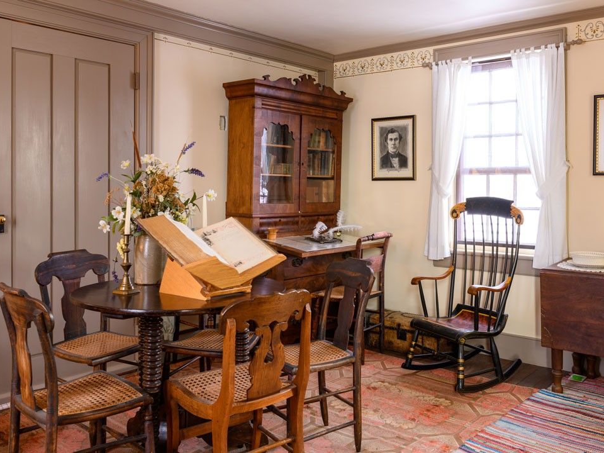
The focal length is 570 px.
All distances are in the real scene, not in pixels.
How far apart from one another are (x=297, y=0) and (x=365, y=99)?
1.51 metres

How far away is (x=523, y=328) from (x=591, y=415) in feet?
3.53

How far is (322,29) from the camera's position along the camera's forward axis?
4.52 meters

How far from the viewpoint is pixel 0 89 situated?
10.9 ft

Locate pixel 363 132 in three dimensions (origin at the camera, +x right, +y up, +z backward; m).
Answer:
(0.57, 0.87, -5.20)

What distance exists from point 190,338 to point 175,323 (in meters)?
0.58

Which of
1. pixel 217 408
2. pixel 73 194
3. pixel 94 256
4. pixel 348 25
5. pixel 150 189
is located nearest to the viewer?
pixel 217 408

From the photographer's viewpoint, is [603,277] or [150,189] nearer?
[150,189]

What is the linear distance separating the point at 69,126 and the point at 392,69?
275cm

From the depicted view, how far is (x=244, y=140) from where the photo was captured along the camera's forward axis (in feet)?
14.6

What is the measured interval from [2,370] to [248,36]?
3037 mm

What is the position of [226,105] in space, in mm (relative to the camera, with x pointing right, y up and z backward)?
(-606, 979, -4580)

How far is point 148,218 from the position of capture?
2568 mm

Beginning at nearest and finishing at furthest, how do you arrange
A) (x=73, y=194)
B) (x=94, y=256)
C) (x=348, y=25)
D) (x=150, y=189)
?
(x=150, y=189) → (x=94, y=256) → (x=73, y=194) → (x=348, y=25)

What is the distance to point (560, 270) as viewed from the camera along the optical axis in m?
3.53

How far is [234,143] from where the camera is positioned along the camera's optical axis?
4.53 meters

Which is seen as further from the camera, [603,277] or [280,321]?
[603,277]

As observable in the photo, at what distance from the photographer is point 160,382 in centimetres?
248

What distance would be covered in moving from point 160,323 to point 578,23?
3518 mm

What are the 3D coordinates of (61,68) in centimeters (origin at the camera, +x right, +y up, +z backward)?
(-150, 98, -356)

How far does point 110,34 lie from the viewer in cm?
379

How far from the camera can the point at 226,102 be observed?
458 centimetres

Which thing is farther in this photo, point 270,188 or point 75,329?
point 270,188
